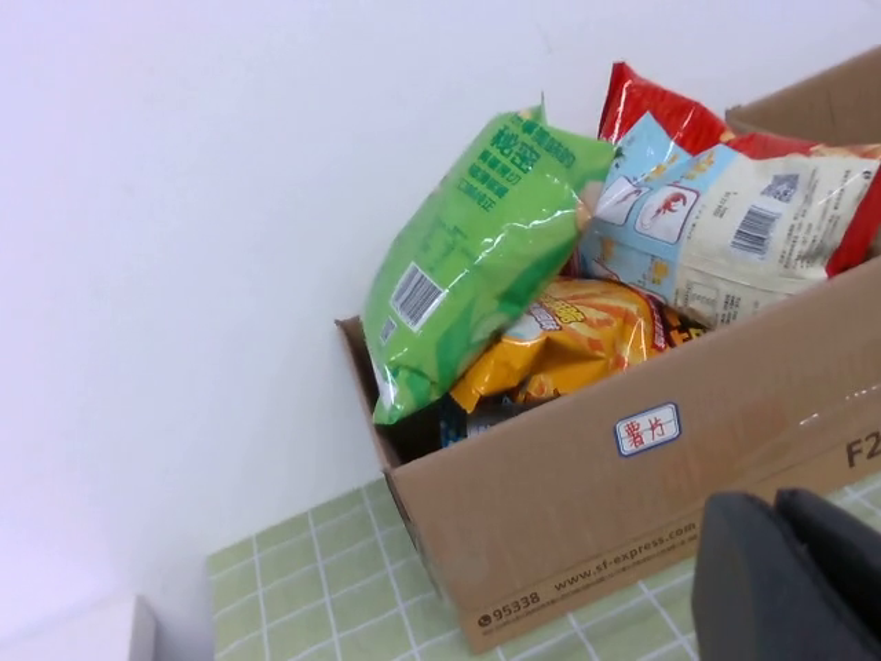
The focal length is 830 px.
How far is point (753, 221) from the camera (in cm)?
49.3
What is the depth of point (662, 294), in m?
0.542
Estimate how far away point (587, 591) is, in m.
0.515
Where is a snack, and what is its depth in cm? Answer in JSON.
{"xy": [485, 244], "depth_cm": 46.4}
